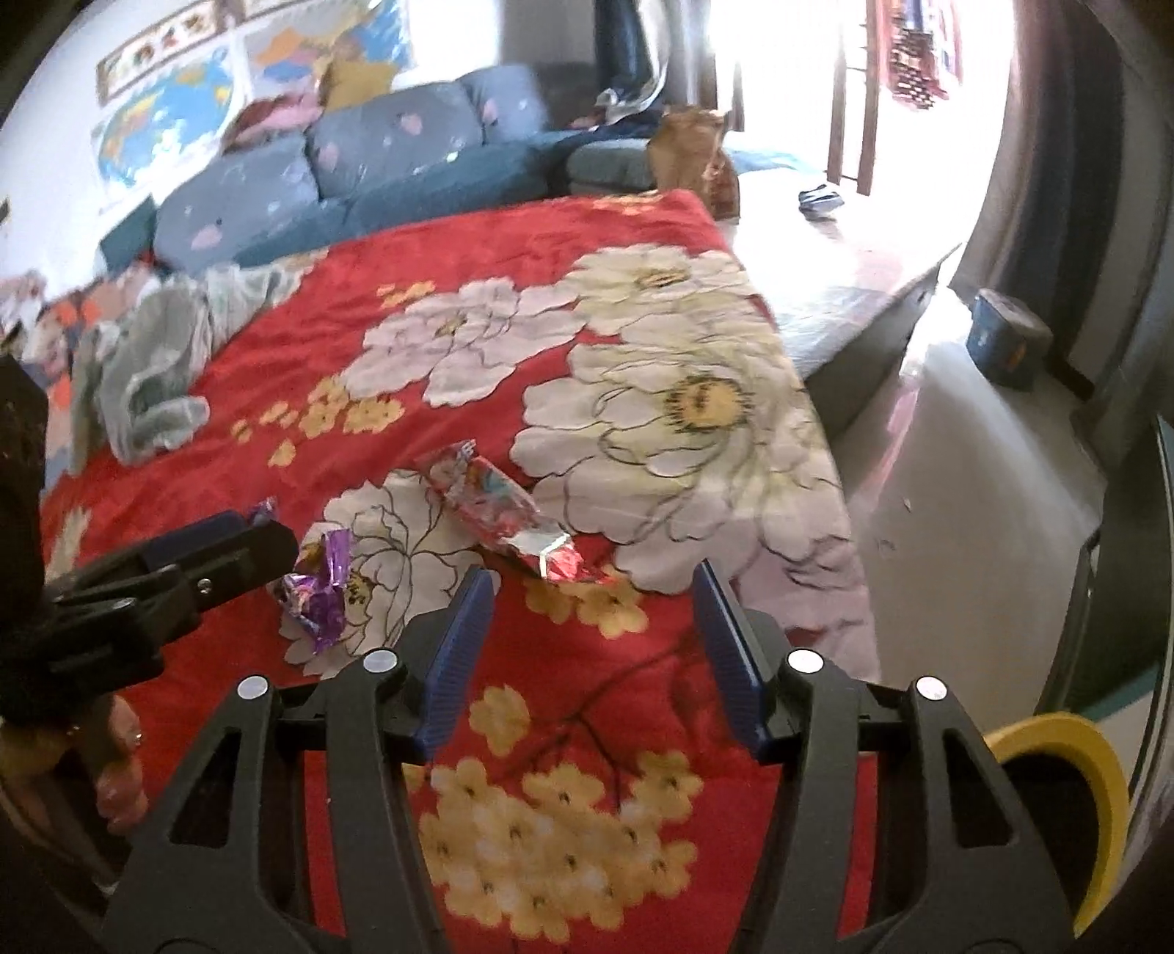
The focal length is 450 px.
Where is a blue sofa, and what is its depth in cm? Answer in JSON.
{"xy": [367, 162], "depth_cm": 173.7}
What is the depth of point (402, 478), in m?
0.203
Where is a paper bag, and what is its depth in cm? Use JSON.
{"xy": [687, 147], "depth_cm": 70.6}
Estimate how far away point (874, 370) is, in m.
0.813
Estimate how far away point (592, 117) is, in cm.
212.2
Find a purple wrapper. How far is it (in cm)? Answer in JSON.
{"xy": [320, 595], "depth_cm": 15.0}
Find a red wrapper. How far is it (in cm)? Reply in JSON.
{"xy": [500, 514], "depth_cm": 16.3}
